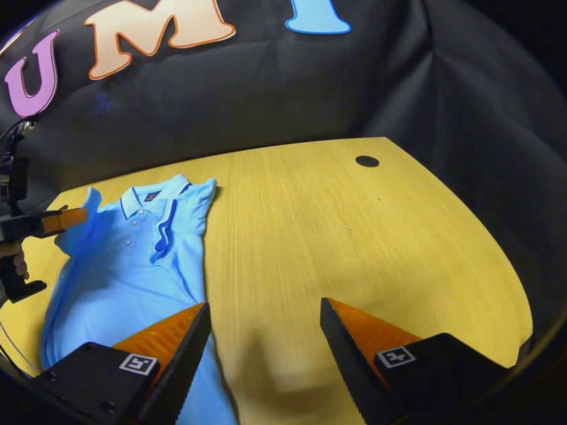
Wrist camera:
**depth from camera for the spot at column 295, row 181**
roughly 0.411 meters

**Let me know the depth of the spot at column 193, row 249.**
roughly 0.286 meters

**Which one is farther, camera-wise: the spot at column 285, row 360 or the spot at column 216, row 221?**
the spot at column 216, row 221

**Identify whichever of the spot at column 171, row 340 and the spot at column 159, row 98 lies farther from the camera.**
the spot at column 159, row 98

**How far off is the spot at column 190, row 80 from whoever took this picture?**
roughly 0.380 meters

